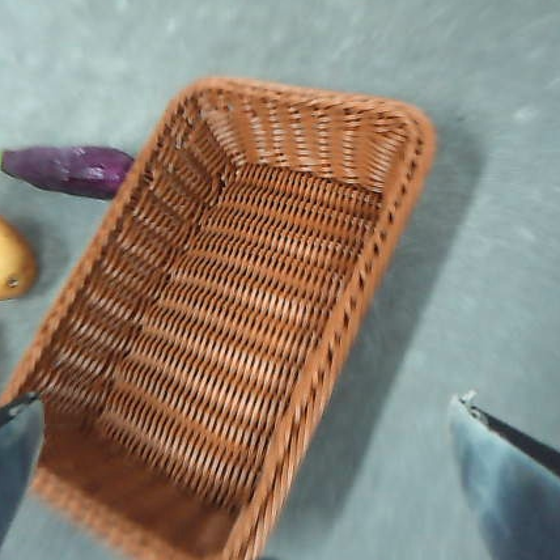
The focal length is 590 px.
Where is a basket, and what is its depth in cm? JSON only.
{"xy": [234, 312], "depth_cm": 39.4}
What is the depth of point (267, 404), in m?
0.358
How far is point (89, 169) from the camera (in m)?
0.459
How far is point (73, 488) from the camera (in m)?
0.314
